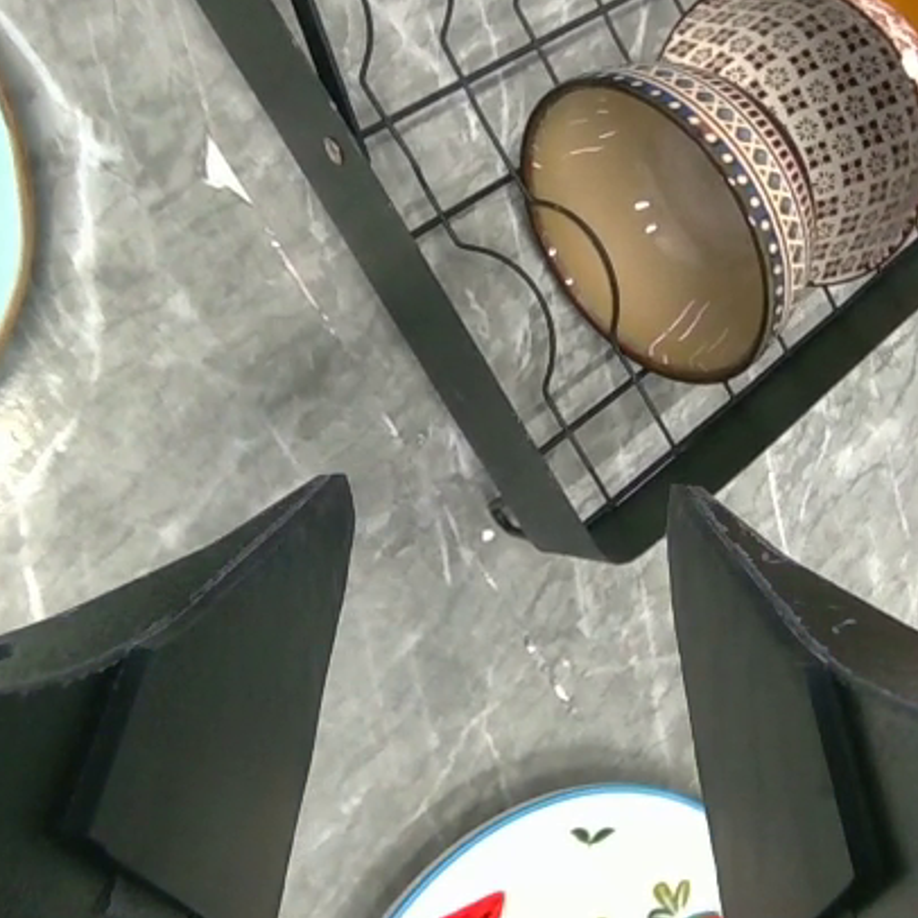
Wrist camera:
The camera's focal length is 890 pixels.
Along the image's vertical axis, the patterned bowl located at x=720, y=243 is displaced from the white watermelon-print plate located at x=589, y=860 in this direction: up.
To bring the patterned bowl located at x=720, y=243 to the horizontal middle of the image, push it to the left.
